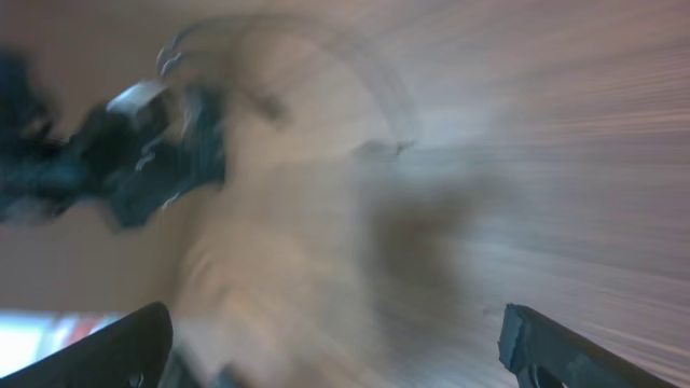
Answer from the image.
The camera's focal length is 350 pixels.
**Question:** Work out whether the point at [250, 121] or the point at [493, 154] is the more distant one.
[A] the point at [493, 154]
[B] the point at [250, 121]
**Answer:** B

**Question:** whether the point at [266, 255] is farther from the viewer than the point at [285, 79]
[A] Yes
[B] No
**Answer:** B

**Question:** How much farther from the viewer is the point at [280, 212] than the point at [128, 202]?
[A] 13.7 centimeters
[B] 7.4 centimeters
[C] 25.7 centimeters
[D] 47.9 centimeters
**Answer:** C

